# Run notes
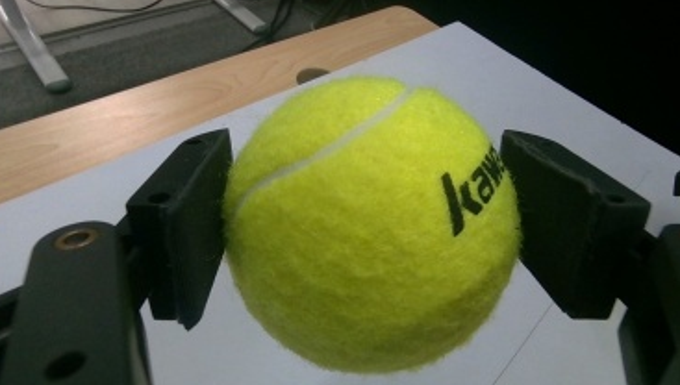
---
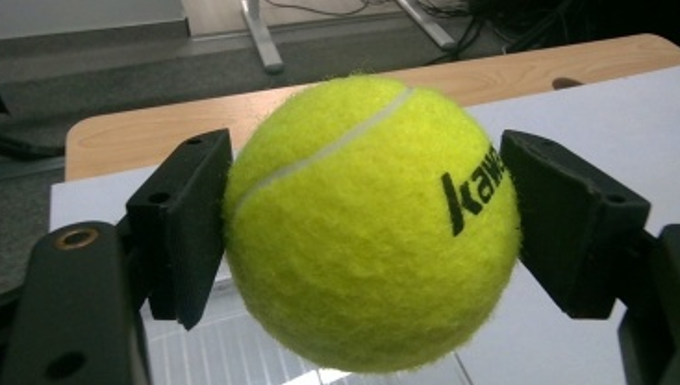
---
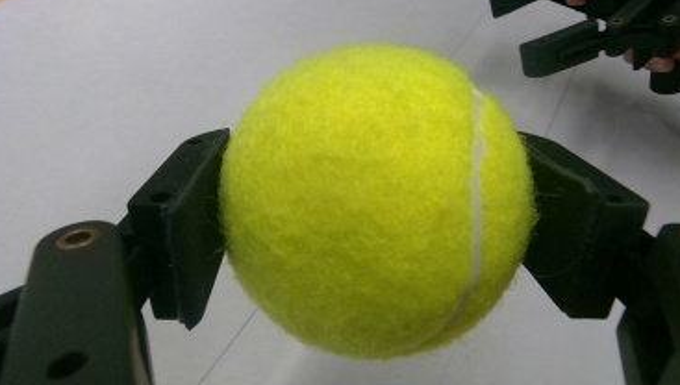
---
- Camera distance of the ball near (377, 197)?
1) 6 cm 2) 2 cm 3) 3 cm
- 1) 6 cm
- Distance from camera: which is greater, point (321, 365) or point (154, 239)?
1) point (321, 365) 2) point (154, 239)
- 1) point (321, 365)
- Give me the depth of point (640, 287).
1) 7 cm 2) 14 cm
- 1) 7 cm
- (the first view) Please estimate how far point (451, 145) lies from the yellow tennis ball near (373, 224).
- 2 cm
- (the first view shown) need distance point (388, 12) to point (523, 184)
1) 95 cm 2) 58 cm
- 2) 58 cm
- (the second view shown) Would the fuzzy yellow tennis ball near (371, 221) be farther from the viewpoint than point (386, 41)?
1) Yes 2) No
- 2) No
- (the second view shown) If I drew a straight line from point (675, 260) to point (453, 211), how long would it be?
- 4 cm
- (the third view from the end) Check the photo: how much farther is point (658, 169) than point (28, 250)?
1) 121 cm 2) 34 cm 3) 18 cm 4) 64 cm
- 3) 18 cm
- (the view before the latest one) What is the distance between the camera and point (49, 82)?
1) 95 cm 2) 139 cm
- 2) 139 cm
